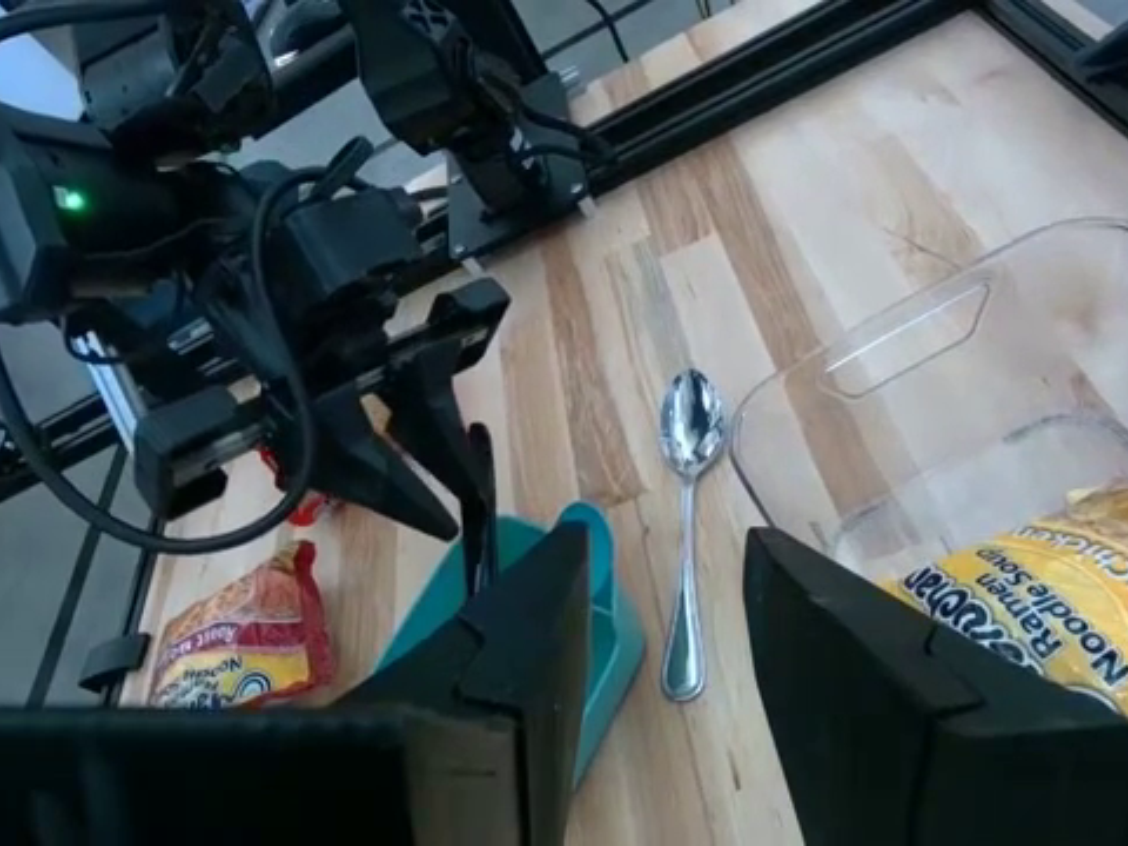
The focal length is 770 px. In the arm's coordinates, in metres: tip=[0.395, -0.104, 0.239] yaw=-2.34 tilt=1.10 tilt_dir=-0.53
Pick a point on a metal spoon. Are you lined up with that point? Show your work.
Metal spoon: at (685, 529)
Spot straight below the gripper: below the picture
Error right in the picture: about -0.073 m
Error up in the picture: about 0.160 m
Picture right, in the arm's axes = (cos(yaw), sin(yaw)) = (cos(-2.34), sin(-2.34)) = (-0.696, -0.718)
Picture up, in the arm's axes = (-sin(yaw), cos(yaw)) = (0.718, -0.696)
Move = error right * picture right + error up * picture up = -0.073 * (-0.696, -0.718) + 0.160 * (0.718, -0.696) = (0.166, -0.059) m
Target = tip + move = (0.395, -0.104) + (0.166, -0.059) = (0.561, -0.163) m
Length of the move = sqrt(0.166^2 + (-0.059)^2) = 0.176 m
Lined up (within 0.02 m)? 0.176 >= 0.02, so no
